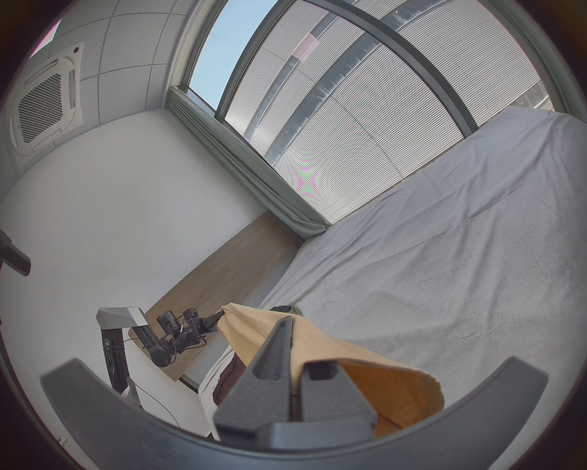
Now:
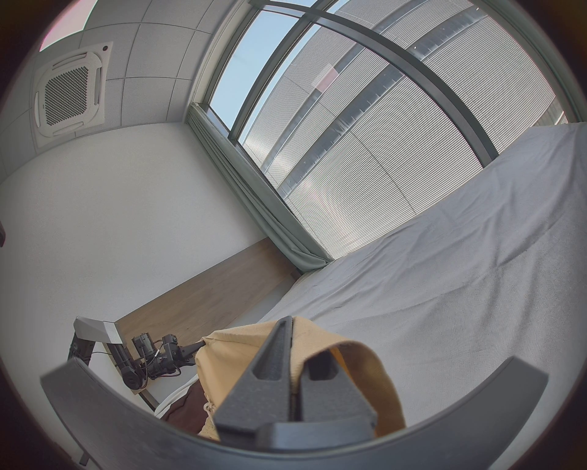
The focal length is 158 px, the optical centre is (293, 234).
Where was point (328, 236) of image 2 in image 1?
[325, 203]
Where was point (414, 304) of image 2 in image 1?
[409, 247]
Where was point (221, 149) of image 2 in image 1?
[210, 129]
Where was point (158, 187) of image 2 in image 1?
[153, 178]
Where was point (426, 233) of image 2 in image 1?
[414, 195]
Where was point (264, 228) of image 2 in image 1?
[264, 202]
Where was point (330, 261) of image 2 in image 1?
[329, 226]
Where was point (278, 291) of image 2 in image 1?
[285, 259]
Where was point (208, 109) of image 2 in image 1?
[188, 90]
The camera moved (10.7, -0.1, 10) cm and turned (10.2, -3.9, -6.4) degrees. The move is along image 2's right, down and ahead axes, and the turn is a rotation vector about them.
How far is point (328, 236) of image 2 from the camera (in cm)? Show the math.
In image 1: (325, 203)
Lens distortion: small
Corrected for the turn = (325, 203) rotated by (-10.2, 3.9, 6.4) degrees = (337, 236)
Parallax in x = 337 - 328 = 9 px, too small to triangulate
Estimated depth ≈ 124.7 cm
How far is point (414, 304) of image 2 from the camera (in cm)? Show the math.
In image 1: (409, 247)
Lens distortion: too large to triangulate
Estimated depth ≈ 28.0 cm
